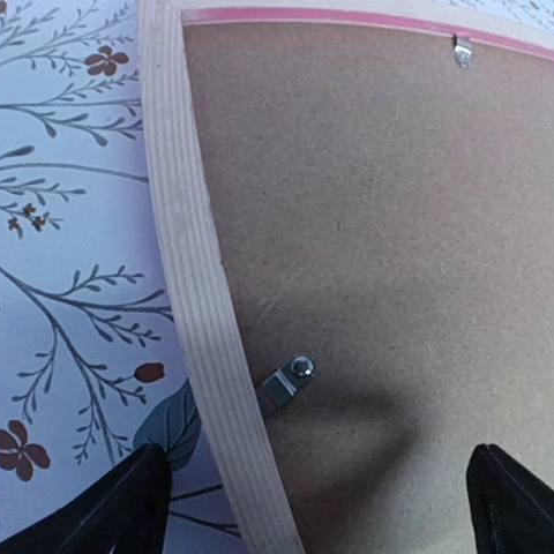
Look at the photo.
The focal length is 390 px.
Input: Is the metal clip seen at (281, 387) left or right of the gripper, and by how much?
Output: 11mm left.
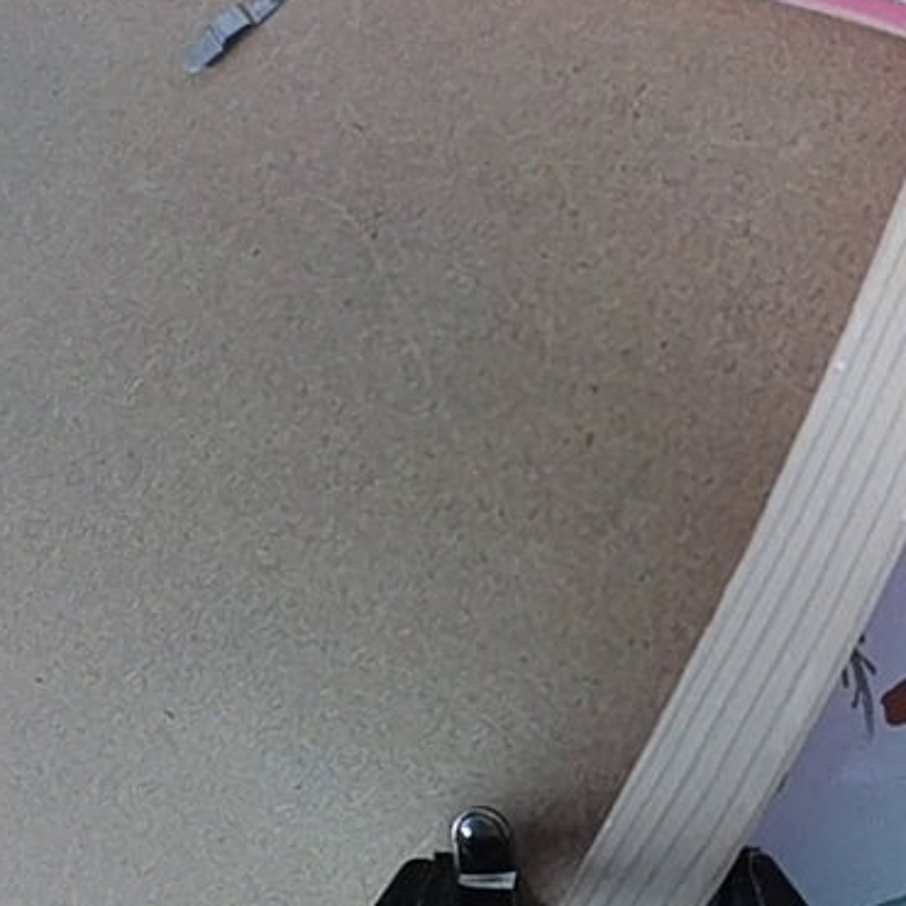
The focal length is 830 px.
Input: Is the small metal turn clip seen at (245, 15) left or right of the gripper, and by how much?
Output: 64mm left.
